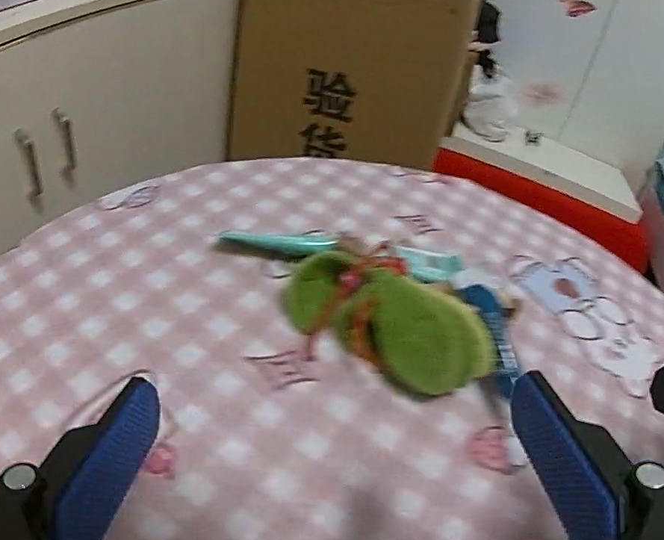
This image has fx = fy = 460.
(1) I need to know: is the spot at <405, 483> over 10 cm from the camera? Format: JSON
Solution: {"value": true}
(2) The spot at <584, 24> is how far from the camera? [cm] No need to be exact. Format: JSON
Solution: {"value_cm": 113}
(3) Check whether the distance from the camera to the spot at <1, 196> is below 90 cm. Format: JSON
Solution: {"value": true}
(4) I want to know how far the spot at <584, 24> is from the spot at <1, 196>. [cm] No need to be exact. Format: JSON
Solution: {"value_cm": 154}
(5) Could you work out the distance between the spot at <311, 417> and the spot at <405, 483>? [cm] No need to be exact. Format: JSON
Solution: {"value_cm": 5}
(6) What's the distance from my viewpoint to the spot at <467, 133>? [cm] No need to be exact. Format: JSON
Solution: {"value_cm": 125}
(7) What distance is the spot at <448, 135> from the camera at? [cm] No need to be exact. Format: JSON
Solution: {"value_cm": 121}
